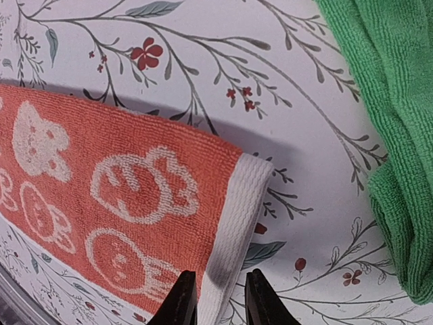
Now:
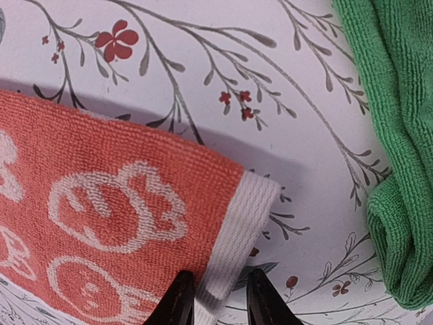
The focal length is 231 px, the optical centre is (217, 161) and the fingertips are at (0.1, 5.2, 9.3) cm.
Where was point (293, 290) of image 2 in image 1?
[302, 273]
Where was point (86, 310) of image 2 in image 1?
[116, 281]
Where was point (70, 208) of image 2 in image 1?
[108, 183]
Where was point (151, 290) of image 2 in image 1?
[169, 261]
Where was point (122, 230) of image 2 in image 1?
[147, 203]
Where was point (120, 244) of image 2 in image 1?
[144, 215]
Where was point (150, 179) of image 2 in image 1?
[169, 161]
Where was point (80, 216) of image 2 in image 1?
[116, 190]
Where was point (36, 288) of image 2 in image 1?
[75, 260]
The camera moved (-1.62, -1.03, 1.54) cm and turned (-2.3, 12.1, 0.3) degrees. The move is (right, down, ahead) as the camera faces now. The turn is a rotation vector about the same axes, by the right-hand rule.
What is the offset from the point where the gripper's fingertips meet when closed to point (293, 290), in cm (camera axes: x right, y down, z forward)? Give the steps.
Match in image 1: (302, 273)
Lens distortion: noticeable, but triangulation still works here
Without the rotation = (302, 273) rotated by (2.3, -12.1, -0.3) degrees = (249, 256)
Shift in x = 249 - 293 = -44 px
Pixels from centre = 249 - 217 = 32 px
Depth = (focal length × move right - pixels from centre × move ahead) / shift = (231 × (-1.62) - 32 × 1.54) / (-44) = (-374.22 - 49.28) / (-44) = -423.5 / (-44) = 9.6 cm
Right of the camera ≈ 3.7 cm
Down from the camera ≈ 6.3 cm
Offset = (right, down, depth) - fingertips = (3.7, 6.3, 9.6) - (0.1, 5.2, 9.3) = (3.6, 1.1, 0.3) cm
Would the fingertips close on that exact spot? maybe
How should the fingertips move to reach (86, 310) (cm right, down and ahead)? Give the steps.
Match in image 1: (116, 281)
Lens distortion: too large to triangulate
Depth ≈ 9.7 cm
Right of the camera ≈ -7.4 cm
Down from the camera ≈ 8.4 cm
Offset = (right, down, depth) - fingertips = (-7.4, 8.4, 9.7) - (0.1, 5.2, 9.3) = (-7.5, 3.2, 0.4) cm
Would the fingertips close on that exact spot? no
